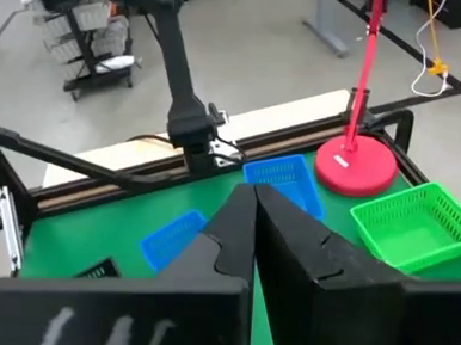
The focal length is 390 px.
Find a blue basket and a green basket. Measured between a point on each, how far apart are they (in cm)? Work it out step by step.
Blue basket: at (166, 242), depth: about 63.9 cm
Green basket: at (418, 229), depth: about 61.1 cm
Gap across the image: about 40.4 cm
Depth gap = 63.9 - 61.1 = 2.8 cm
Distance = sqrt(gap across the image^2 + depth gap^2) = sqrt(40.4^2 + 2.8^2) = 40.5 cm
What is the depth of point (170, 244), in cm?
64.2
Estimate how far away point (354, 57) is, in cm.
268.7
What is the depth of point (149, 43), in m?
3.38
